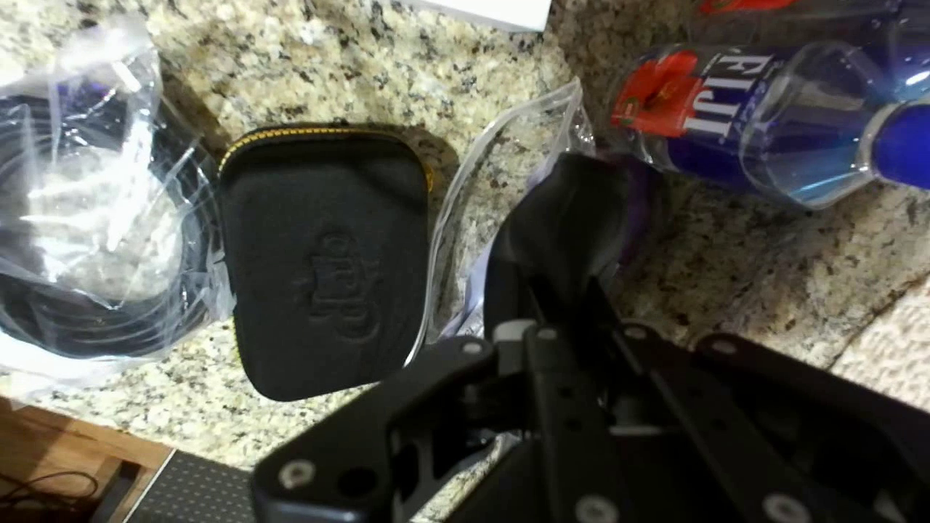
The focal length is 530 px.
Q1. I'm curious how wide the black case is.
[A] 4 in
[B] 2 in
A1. [A] 4 in

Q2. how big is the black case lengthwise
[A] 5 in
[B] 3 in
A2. [A] 5 in

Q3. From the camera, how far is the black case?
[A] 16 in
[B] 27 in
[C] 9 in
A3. [C] 9 in

